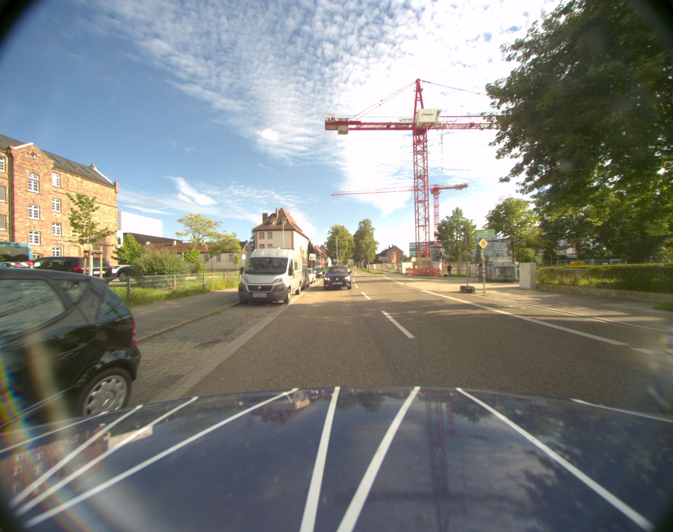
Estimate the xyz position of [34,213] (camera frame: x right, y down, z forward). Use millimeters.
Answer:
(-43830, -7898, 34183)

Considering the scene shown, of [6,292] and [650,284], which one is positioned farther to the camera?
[650,284]

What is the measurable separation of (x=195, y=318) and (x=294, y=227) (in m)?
58.6

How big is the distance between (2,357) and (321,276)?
101 feet

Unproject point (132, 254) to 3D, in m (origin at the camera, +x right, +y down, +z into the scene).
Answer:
(-36.21, -2.42, 41.60)

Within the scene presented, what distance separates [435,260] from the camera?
33839 millimetres

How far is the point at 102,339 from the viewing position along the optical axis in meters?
2.29

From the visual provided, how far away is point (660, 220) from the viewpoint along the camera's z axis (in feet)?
24.8

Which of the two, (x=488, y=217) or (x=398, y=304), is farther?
(x=488, y=217)

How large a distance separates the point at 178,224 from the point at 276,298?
35.2 ft

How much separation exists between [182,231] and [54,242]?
39699mm

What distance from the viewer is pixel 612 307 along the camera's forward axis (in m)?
8.17

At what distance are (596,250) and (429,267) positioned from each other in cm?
2207

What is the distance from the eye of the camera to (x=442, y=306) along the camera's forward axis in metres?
8.76

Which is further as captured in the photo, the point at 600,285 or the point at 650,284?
the point at 600,285

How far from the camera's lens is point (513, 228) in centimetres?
2053

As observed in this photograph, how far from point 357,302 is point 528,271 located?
9.93 meters

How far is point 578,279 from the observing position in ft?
36.0

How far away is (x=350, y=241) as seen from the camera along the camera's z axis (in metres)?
73.7

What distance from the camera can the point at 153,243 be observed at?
70385 millimetres

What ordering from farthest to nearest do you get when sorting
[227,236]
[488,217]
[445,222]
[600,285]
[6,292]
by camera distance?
1. [445,222]
2. [488,217]
3. [227,236]
4. [600,285]
5. [6,292]

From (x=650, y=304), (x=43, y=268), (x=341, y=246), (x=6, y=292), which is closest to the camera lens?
(x=6, y=292)

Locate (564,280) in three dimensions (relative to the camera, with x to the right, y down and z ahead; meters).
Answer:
(11.26, 0.57, 11.75)
